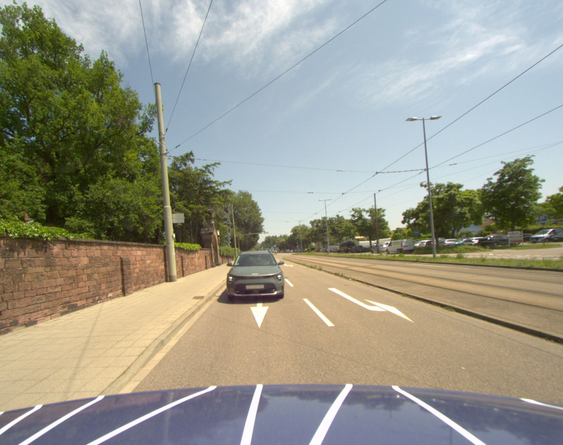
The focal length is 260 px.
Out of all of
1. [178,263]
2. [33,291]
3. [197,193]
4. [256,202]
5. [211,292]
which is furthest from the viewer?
[256,202]

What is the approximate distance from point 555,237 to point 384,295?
1828 inches

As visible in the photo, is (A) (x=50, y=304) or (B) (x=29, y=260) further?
(A) (x=50, y=304)

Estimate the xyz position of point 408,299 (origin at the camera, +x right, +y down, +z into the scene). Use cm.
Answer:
(370, 229, 791)

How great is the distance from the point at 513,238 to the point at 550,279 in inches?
1033

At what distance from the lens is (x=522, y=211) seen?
106ft

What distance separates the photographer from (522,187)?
30667 millimetres

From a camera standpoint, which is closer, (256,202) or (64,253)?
(64,253)

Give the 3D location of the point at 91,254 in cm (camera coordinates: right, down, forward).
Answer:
(-577, 94, 745)

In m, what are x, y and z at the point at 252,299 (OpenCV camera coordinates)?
(-0.88, 2.23, 7.38)

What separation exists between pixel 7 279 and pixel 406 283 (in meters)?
12.5

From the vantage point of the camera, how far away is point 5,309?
4598 millimetres

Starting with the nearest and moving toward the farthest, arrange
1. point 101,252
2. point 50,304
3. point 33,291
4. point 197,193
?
point 33,291 → point 50,304 → point 101,252 → point 197,193

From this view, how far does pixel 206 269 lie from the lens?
23178mm

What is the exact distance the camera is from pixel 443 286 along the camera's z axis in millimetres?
9787

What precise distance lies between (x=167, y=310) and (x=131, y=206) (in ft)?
48.2

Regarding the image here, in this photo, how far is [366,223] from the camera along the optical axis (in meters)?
54.8

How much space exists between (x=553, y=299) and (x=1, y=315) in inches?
495

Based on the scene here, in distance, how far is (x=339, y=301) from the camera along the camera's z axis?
816 cm

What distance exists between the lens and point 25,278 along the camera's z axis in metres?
5.17

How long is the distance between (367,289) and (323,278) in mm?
4468

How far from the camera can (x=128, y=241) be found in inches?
1689

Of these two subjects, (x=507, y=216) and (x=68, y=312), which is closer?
(x=68, y=312)
